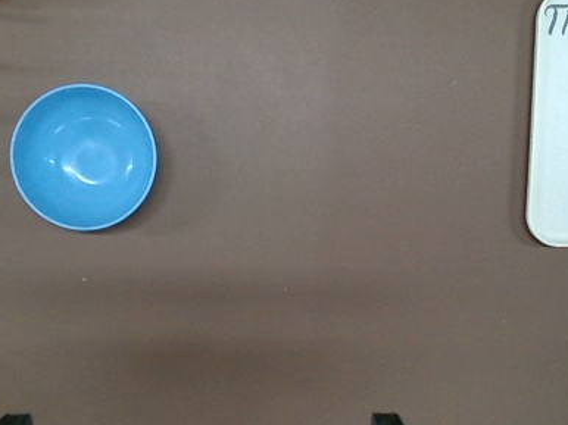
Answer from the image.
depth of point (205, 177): 576 mm.
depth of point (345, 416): 609 mm.
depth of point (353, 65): 582 mm.
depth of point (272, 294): 592 mm.
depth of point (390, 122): 590 mm.
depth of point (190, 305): 584 mm.
